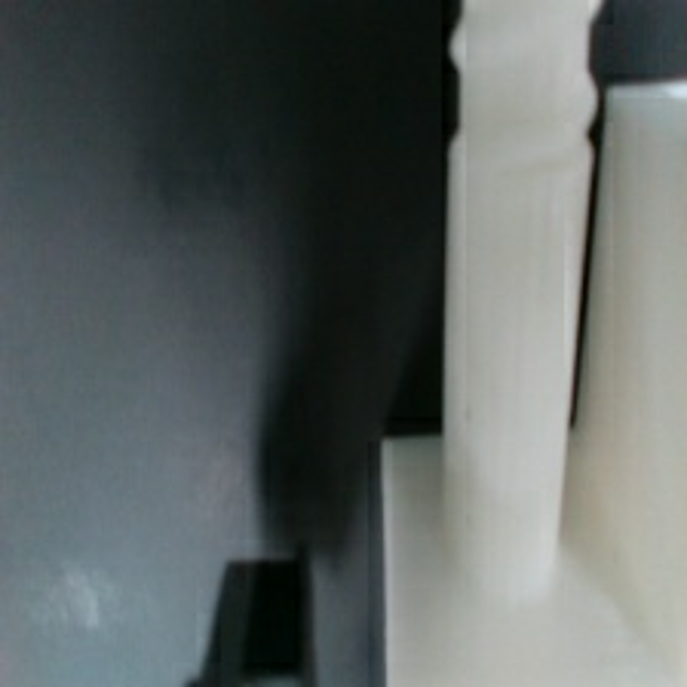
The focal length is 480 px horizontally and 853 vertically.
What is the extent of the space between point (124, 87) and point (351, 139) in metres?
0.032

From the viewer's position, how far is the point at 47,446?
0.274ft

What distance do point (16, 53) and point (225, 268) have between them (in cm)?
3.3

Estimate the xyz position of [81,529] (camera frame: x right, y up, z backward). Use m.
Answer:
(-0.048, -0.019, -0.088)

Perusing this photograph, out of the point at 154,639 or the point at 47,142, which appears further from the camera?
the point at 154,639

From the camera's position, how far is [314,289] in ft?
0.246

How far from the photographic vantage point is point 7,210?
0.073m

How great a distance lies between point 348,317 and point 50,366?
0.161ft

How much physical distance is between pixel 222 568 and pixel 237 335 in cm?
2.8

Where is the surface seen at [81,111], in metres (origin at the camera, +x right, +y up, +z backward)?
(-0.038, 0.018, -0.069)

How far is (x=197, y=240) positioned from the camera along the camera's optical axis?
74 mm

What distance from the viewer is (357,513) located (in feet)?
0.279

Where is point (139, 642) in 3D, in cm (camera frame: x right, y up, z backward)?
(-4.0, -3.3, -9.4)

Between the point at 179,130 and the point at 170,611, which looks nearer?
the point at 179,130

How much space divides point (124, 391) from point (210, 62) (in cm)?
3.5

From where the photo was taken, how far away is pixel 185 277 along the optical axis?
0.247ft

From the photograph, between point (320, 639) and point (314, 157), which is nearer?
point (314, 157)

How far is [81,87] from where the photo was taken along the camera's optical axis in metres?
0.068

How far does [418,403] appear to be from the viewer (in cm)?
7.9

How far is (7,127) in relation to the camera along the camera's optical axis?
0.070 meters

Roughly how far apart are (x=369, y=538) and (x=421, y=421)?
0.016 meters
